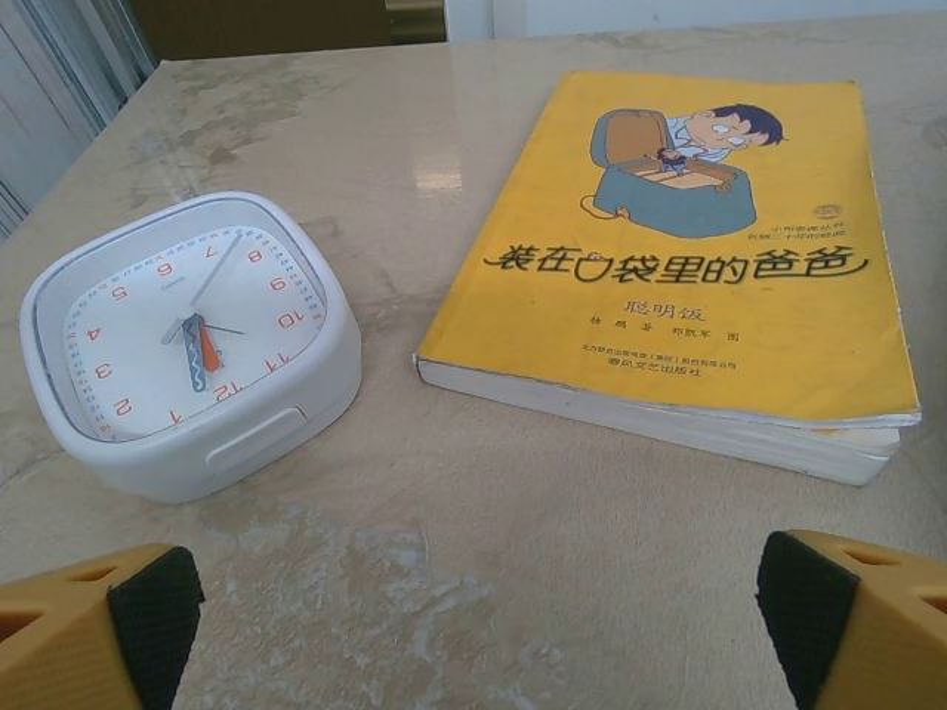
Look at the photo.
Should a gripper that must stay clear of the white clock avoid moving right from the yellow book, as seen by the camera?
No.
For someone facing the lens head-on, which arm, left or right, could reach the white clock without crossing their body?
Right.
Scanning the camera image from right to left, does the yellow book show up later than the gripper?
No.
